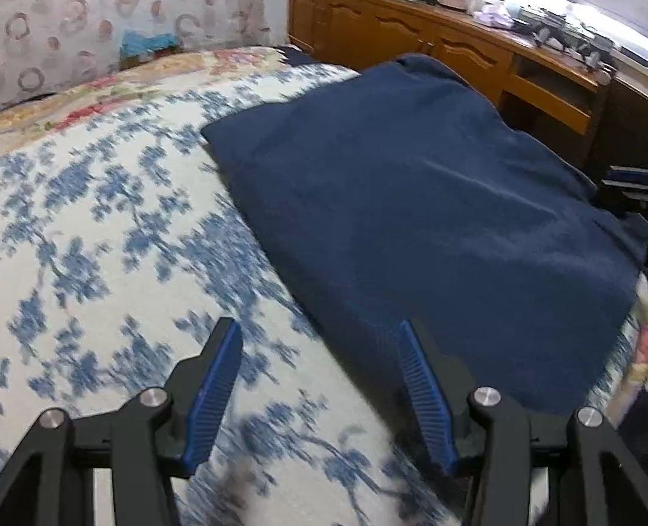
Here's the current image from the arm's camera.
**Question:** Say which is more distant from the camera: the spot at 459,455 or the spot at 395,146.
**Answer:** The spot at 395,146.

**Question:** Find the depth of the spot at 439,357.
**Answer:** Approximately 0.094 meters.

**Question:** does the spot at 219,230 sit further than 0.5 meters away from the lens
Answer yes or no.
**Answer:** No.

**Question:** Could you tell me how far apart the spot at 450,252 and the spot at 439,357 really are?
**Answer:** Approximately 0.109 meters.

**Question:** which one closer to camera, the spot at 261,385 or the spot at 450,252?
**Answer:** The spot at 261,385.

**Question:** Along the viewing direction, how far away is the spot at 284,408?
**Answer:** Approximately 0.154 meters.

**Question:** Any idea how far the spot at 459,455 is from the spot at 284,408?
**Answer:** Approximately 0.103 meters.

